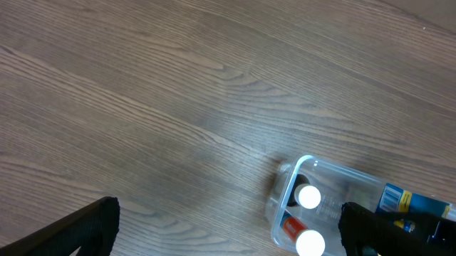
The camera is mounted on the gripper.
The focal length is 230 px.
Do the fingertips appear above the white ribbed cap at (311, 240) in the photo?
Yes.
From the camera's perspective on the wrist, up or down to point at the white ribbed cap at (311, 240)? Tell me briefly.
Down, in the camera frame.
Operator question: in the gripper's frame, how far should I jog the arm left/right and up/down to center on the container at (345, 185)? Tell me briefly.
Shift 21.4 centimetres right and 20.7 centimetres down.
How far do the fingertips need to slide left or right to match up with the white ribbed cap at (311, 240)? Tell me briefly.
Looks like 9.7 centimetres right.
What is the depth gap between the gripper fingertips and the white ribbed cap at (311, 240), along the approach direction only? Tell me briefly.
11.4 centimetres in the pointing direction.
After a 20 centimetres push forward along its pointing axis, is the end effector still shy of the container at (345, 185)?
yes
